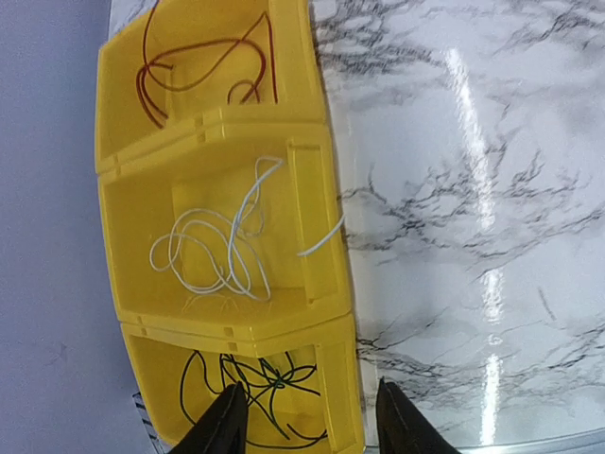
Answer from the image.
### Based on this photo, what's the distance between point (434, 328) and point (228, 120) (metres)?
0.187 m

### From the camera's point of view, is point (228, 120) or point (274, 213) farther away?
point (274, 213)

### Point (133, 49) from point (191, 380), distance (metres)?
0.300 m

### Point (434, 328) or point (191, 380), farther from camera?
point (191, 380)

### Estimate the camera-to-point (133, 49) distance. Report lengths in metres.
0.211 m

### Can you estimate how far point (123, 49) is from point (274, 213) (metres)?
0.194 m

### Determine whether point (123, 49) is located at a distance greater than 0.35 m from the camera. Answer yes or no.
no

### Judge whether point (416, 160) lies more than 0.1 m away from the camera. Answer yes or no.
yes

